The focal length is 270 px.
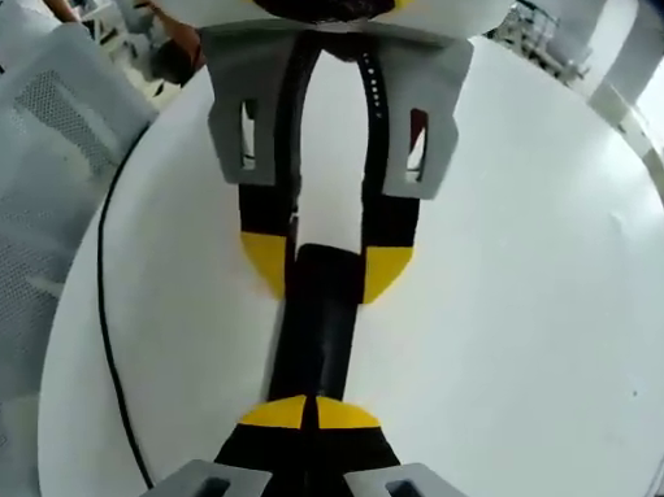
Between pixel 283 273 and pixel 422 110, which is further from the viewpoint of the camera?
pixel 283 273

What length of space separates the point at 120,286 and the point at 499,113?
1.352ft

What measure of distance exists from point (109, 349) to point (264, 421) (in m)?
0.133

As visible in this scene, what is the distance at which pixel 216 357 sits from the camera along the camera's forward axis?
0.135m

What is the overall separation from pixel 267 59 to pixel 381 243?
0.083 metres

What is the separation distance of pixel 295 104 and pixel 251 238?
60 millimetres

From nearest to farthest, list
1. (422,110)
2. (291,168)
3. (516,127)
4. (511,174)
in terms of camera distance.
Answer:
(422,110) < (291,168) < (511,174) < (516,127)

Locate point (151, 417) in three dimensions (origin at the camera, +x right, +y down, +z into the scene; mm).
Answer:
(-106, 100, 114)

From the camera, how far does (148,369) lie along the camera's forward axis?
0.414ft

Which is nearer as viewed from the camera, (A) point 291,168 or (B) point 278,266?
(A) point 291,168

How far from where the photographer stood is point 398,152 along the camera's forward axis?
0.297 ft

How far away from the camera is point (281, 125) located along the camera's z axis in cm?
9.1

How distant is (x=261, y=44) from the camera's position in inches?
2.62

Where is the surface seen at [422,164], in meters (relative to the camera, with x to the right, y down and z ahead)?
(0.034, -0.031, 0.094)

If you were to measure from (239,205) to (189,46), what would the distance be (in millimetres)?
851

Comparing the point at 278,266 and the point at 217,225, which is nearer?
the point at 278,266

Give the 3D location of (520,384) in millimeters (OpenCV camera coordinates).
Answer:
(134, 91, 141)

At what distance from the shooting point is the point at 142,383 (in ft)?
0.400

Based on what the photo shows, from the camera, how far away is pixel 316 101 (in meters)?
0.225

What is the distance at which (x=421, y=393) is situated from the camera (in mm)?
137

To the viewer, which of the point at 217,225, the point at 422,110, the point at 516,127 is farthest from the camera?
the point at 516,127

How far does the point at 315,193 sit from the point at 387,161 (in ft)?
0.313

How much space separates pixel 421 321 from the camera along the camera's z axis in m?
0.155
